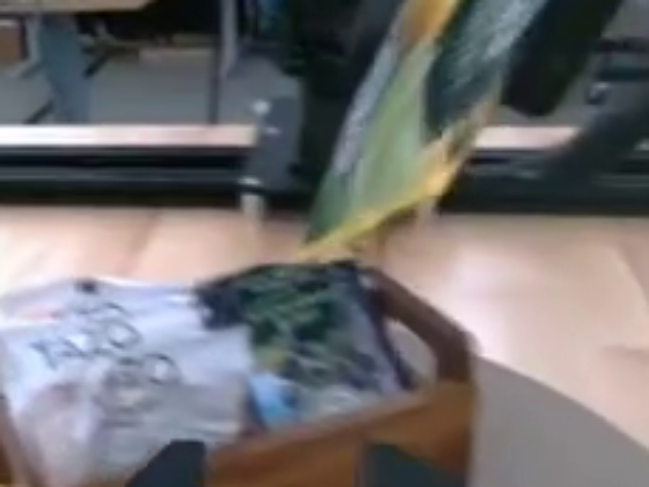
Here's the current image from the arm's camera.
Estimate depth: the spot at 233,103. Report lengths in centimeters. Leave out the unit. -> 354.6
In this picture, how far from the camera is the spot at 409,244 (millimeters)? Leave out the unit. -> 560
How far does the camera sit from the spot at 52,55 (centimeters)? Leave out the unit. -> 220.6
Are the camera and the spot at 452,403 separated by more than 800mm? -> no
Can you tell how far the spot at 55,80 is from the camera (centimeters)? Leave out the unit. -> 224.1
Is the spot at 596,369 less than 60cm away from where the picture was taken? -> yes
